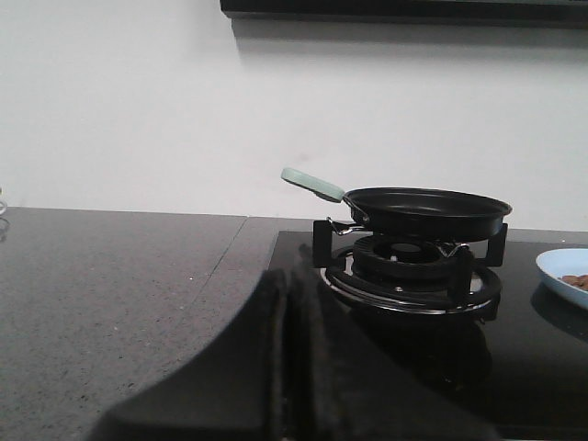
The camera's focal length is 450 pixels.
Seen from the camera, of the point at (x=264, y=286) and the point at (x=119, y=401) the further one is the point at (x=119, y=401).
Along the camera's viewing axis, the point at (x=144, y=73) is 71.1 cm out.
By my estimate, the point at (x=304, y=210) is 75.8 cm from the camera.
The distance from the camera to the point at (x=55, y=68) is 71.3 cm.
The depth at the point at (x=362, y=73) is 70.3 cm.
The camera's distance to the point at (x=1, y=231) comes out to 63.4 cm.
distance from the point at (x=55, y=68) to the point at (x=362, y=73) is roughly 48.1 cm
